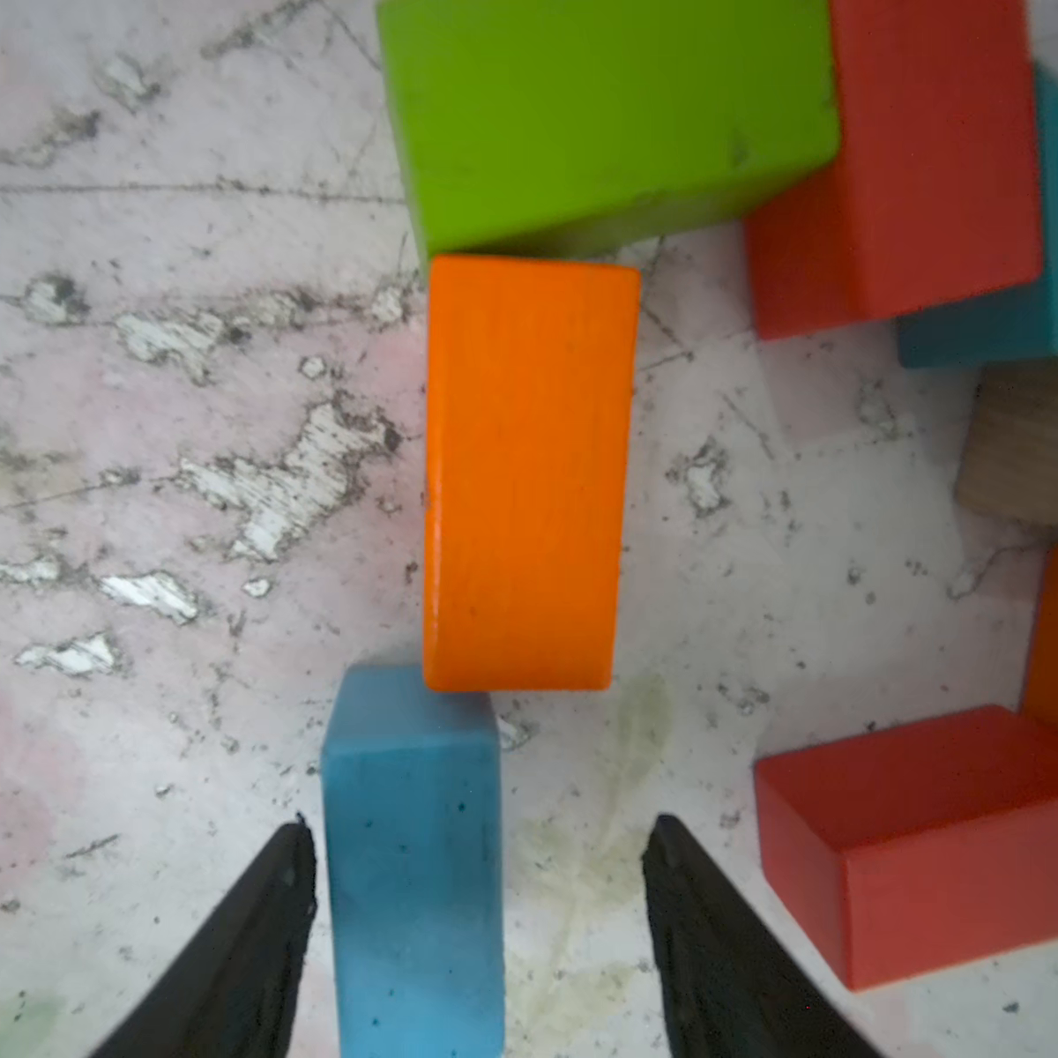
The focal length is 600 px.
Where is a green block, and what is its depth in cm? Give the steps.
Pixel: (595, 122)
Opposite edges: (395, 130), (838, 118)
Apparent size = √((838 - 395)² + (130 - 118)²) = 443 px
Real size ≈ 6.1 cm
Depth = focal length × real size / apparent size = 600 × 6.1 / 443 = 8.3 cm
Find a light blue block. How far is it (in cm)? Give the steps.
Pixel: (413, 743)
Opposite edges: (327, 864), (499, 861)
Apparent size = √((499 - 327)² + (864 - 861)²) = 172 px
Real size ≈ 2.7 cm
Depth = focal length × real size / apparent size = 600 × 2.7 / 172 = 9.4 cm
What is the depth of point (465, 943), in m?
0.096
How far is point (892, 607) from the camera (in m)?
0.128
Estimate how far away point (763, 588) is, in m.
0.124
